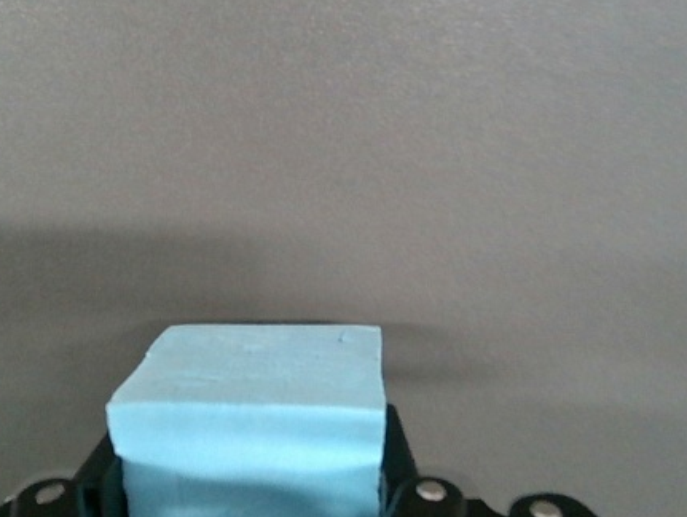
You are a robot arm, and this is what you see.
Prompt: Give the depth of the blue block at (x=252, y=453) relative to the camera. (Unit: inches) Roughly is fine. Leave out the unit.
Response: 5

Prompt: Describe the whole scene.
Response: A light blue block sits at the bottom of the view, between the black jaws of a gripper. Behind it is a plain grey surface with soft shadows to the left and right of the block. Nothing else is on the surface.

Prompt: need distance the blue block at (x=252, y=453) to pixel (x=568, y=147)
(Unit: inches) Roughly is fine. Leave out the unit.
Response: 6

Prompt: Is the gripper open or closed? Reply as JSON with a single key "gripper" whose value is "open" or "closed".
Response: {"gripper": "open"}

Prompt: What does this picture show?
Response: It shows a light blue block between the black jaws of a gripper, against a plain grey surface.

